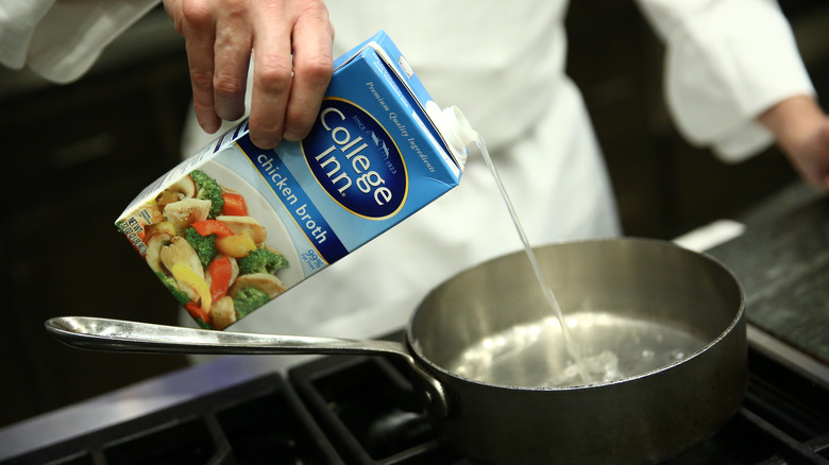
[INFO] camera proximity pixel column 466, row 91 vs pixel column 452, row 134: Pixel column 452, row 134.
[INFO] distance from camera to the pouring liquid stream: 30.4 inches.
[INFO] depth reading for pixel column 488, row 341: 32.7 inches.
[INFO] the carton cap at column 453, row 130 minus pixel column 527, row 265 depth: -5.2 inches.
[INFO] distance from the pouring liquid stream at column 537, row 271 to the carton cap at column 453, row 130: 5.2 inches.
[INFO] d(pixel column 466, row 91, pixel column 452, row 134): 14.9 inches.
